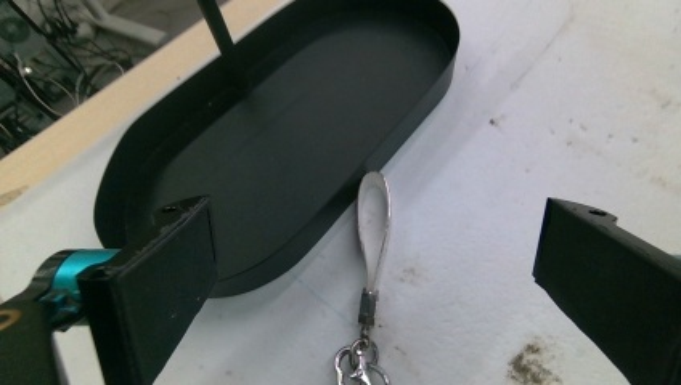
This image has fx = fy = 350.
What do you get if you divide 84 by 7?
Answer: Dividing 84 by 7 gives 12.
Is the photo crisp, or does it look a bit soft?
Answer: It looks a bit soft and grainy, though the main objects are still easy to make out.
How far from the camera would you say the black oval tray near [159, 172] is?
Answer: about 25.5 cm
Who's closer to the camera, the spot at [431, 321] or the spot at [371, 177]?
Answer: the spot at [431, 321]
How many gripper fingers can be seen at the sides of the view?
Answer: Two fingers
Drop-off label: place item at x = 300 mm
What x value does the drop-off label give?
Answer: The label gives an x value of 300 mm.
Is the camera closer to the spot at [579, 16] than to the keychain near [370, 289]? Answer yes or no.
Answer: no
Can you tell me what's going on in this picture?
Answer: A two-fingered gripper is held over a white surface where a keychain with a grey loop strap lies beside a dark, rounded tray.
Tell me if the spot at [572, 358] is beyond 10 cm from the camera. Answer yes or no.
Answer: yes
